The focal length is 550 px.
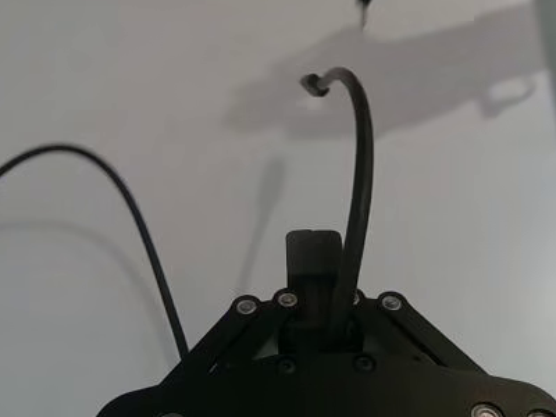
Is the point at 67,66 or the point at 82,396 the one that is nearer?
the point at 82,396

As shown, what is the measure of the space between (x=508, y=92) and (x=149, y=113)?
0.212 m

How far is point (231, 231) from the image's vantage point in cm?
29.1

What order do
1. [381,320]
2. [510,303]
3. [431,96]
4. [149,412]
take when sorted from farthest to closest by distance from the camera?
1. [431,96]
2. [510,303]
3. [381,320]
4. [149,412]

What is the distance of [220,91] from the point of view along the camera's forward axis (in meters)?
0.336

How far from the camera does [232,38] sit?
0.356 m

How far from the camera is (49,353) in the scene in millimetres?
271

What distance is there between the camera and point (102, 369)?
26.5 centimetres

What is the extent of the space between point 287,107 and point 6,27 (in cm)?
23.8

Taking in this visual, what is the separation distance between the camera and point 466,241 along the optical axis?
263 millimetres

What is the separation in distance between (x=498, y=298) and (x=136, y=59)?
10.46 inches

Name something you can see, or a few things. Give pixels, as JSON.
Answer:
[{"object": "thin black data cable", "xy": [363, 164]}]

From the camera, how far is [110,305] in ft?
0.926

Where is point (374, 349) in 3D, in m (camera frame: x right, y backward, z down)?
(0.025, -0.141, 0.036)

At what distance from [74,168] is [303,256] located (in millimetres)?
214

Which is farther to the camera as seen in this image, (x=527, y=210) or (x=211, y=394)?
(x=527, y=210)

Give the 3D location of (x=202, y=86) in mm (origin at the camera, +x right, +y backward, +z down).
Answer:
(-47, -341, -76)

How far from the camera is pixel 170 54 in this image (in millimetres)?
359
